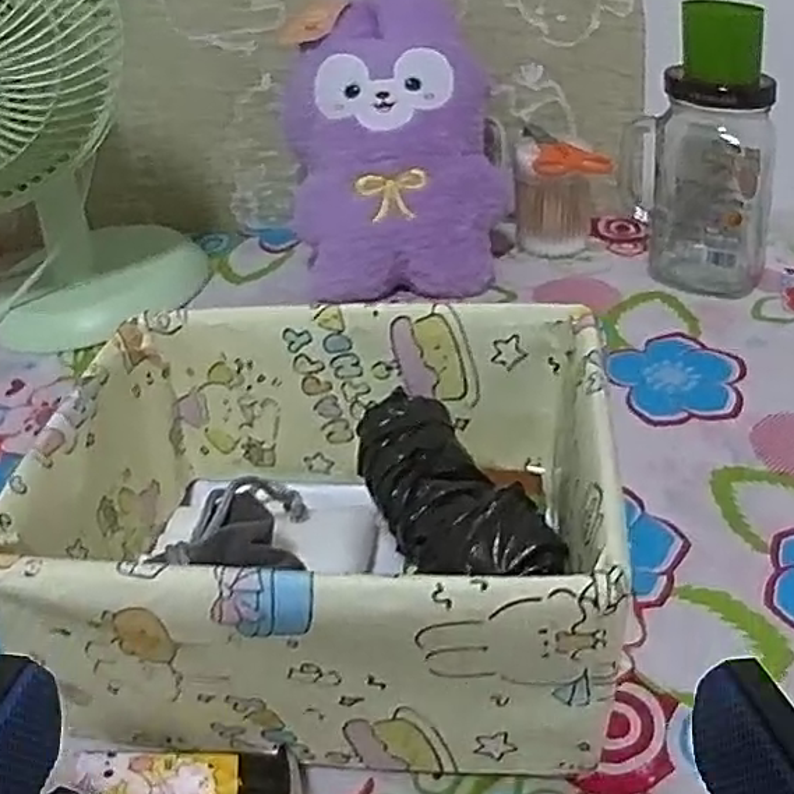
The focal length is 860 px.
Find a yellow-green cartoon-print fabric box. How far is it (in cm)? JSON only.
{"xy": [423, 670], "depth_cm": 23.7}
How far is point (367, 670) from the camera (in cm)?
23.9
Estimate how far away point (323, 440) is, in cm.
37.4
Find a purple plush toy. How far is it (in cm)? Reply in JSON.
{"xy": [399, 197], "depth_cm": 52.4}
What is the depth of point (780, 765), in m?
0.09
